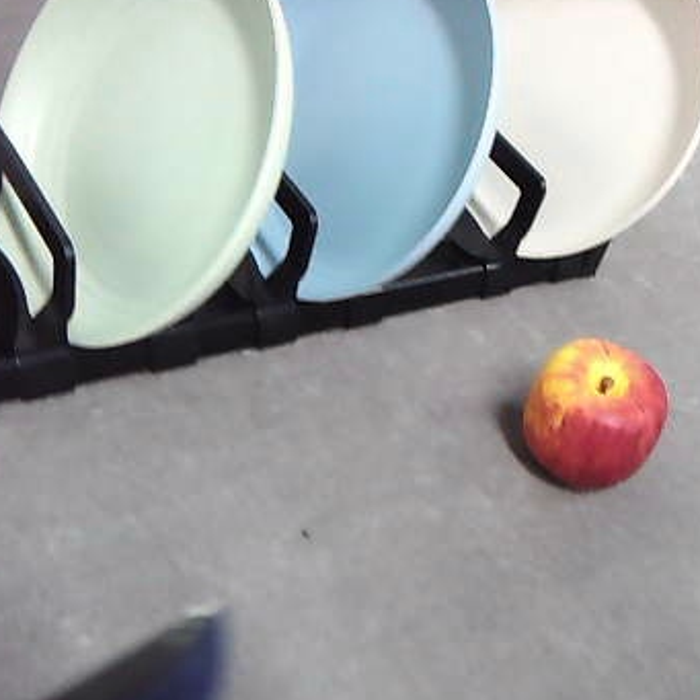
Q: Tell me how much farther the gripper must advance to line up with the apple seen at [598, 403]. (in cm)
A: That'd be 32.6 centimeters.
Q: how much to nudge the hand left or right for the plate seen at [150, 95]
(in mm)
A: My estimate is 160 millimeters to the left.
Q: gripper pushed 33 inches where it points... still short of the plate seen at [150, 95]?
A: no
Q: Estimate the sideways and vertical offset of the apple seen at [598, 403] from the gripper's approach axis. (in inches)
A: Aligning the claw with the apple seen at [598, 403] in the gripper frame takes 2.3 inches to the right and 2.7 inches down.
